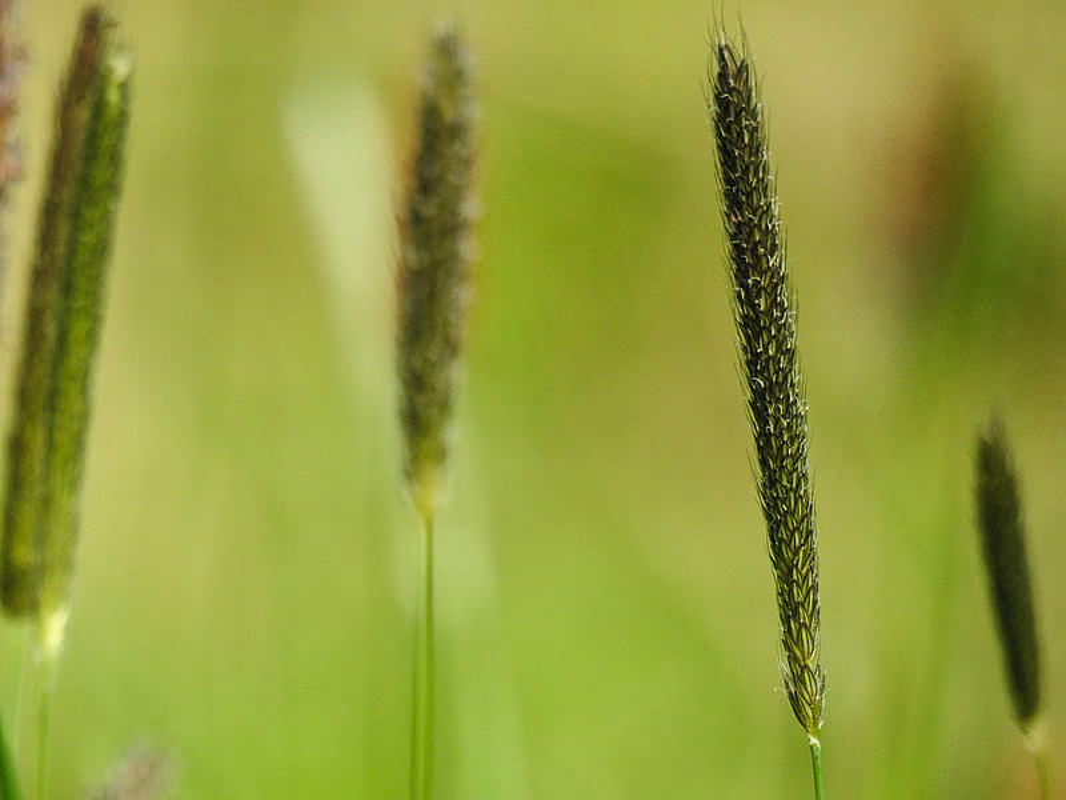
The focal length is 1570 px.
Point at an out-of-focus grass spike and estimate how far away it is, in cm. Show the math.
Position in the image: (437, 264)
Endpoints: (421, 512), (449, 28)
Apparent size = sqrt((449 - 421)**2 + (512 - 28)**2) = 485 px
Physical size ~ 5.8 cm
Depth = focal length * physical size / apparent size = 1570 * 5.8 / 485 = 18.8 cm
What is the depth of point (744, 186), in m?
0.147
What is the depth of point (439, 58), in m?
0.192
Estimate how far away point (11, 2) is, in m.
0.169
